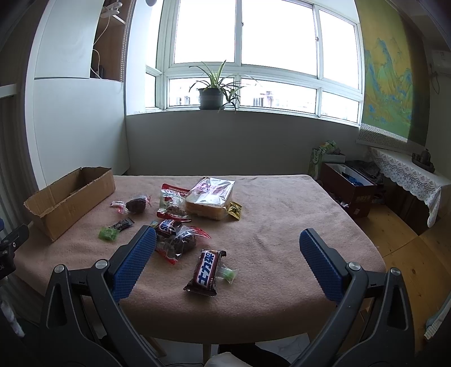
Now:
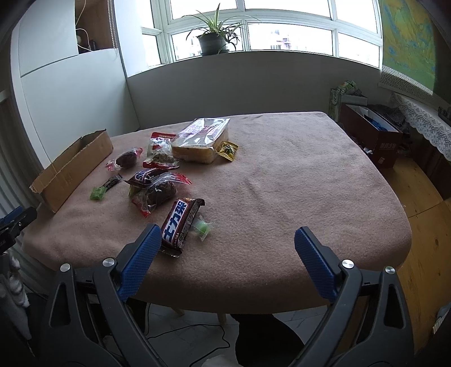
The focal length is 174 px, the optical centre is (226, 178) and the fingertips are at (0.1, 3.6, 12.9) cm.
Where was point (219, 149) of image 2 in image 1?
[228, 208]
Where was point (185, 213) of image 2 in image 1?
[214, 262]
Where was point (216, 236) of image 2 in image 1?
[239, 280]
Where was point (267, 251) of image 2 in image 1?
[281, 287]
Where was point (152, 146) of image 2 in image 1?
[165, 198]
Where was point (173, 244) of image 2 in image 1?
[208, 287]
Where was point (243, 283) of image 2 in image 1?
[267, 312]
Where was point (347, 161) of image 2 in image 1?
[331, 218]
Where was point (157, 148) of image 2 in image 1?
[170, 200]
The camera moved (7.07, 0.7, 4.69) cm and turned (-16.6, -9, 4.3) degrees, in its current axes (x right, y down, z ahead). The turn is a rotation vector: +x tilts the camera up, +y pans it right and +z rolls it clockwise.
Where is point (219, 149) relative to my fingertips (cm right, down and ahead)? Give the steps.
Same point in image 1: (228, 208)
Lens distortion: small
Without the rotation = (228, 208) rotated by (16.6, 9, -4.3) degrees = (256, 156)
Parallax in x = 256 - 219 = 37 px
Pixels from centre = 256 - 226 = 30 px
Depth = (focal length · move right - pixels from centre · move ahead) / parallax = (174 · 7.07 - 30 · 4.69) / 37 = (1230.18 - 140.7) / 37 = 1089.48 / 37 = 29.4 cm
Right of the camera = (x - centre x) · depth / focal length = (219 - 226) · 29.4 / 174 = -1.2 cm
Down from the camera = (y - centre y) · depth / focal length = (149 - 178) · 29.4 / 174 = -4.9 cm
Offset = (right, down, depth) - fingertips = (-1.2, -4.9, 29.4) - (0.1, 3.6, 12.9) = (-1.3, -8.5, 16.5) cm
Between the fingers? no
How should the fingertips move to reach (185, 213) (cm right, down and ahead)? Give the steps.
Same point in image 1: (214, 262)
Lens distortion: small
Without the rotation = (214, 262) rotated by (16.6, 9, -4.3) degrees = (245, 206)
Parallax in x = 245 - 185 = 60 px
Pixels from centre = 245 - 226 = 19 px
Depth = (focal length · move right - pixels from centre · move ahead) / parallax = (174 · 7.07 - 19 · 4.69) / 60 = (1230.18 - 89.11) / 60 = 1141.07 / 60 = 19.0 cm
Right of the camera = (x - centre x) · depth / focal length = (185 - 226) · 19.0 / 174 = -4.5 cm
Down from the camera = (y - centre y) · depth / focal length = (213 - 178) · 19.0 / 174 = 3.8 cm
Offset = (right, down, depth) - fingertips = (-4.5, 3.8, 19.0) - (0.1, 3.6, 12.9) = (-4.6, 0.2, 6.1) cm
Between the fingers? no
